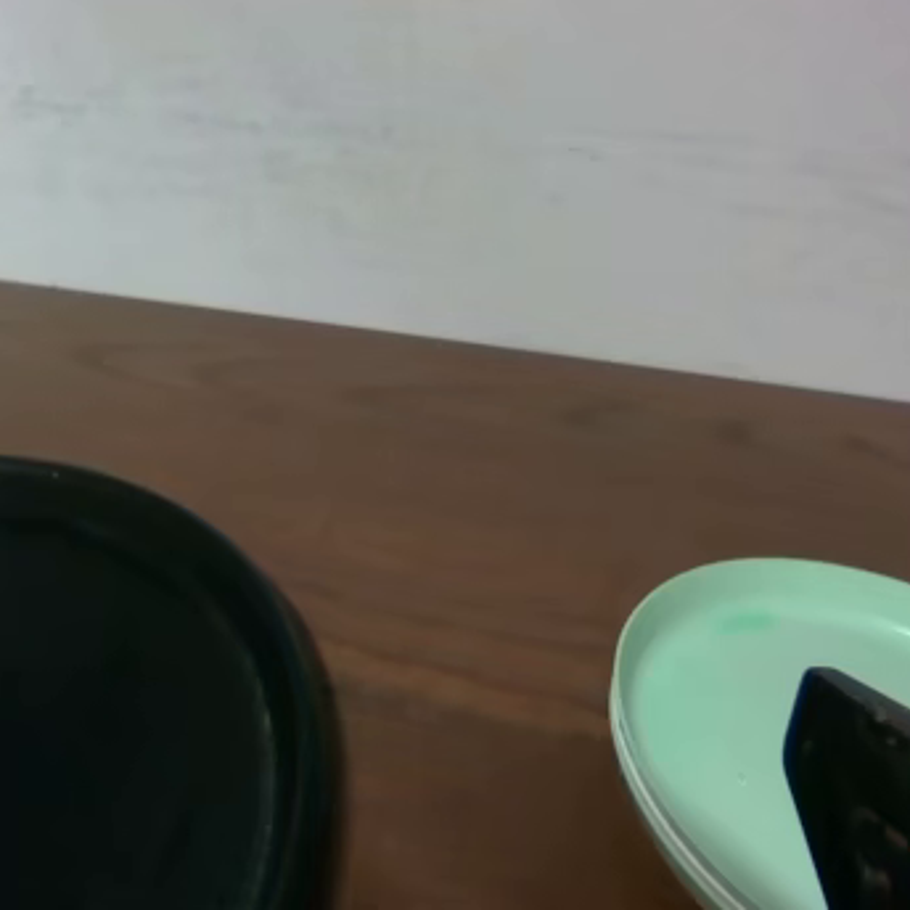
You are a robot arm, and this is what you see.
How far do I shift left or right to line up with the pale mint-green round plate near column 747, row 620? Tell me briefly.
Answer: Roughly 16.1 centimetres right.
How far ahead, along the approach direction, is the pale mint-green round plate near column 747, row 620 from the gripper fingers? Tell me briefly.
Answer: About 21.5 centimetres along the axis.
